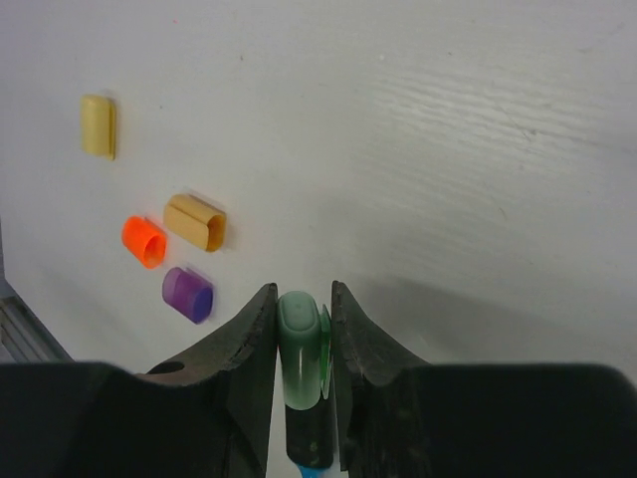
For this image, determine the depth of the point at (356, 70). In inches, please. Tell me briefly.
Looks like 6.3 inches.

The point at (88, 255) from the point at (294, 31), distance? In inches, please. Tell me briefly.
Around 10.8 inches.

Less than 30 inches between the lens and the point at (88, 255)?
yep

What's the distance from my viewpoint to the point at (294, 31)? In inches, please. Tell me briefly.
It's 6.9 inches away.

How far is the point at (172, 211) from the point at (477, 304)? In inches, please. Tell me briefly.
Somewhere around 6.8 inches.

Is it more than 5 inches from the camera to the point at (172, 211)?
yep

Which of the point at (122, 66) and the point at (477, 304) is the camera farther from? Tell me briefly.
The point at (122, 66) is further away.

